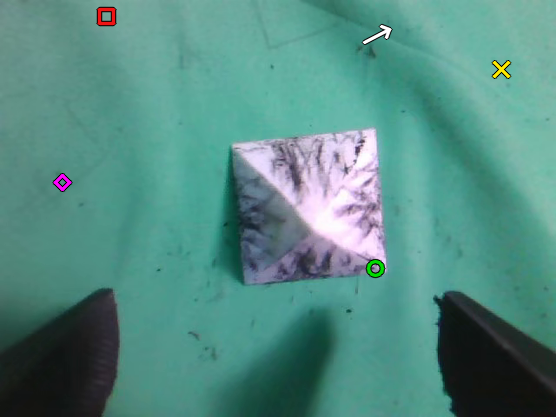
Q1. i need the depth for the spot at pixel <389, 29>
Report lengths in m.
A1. 0.195

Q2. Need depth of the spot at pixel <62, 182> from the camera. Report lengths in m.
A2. 0.199

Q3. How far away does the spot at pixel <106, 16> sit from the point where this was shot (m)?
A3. 0.200

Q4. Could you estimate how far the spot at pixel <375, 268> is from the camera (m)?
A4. 0.176

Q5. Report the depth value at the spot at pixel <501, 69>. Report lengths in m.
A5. 0.194

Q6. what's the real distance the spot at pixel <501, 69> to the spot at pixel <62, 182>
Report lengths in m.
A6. 0.207

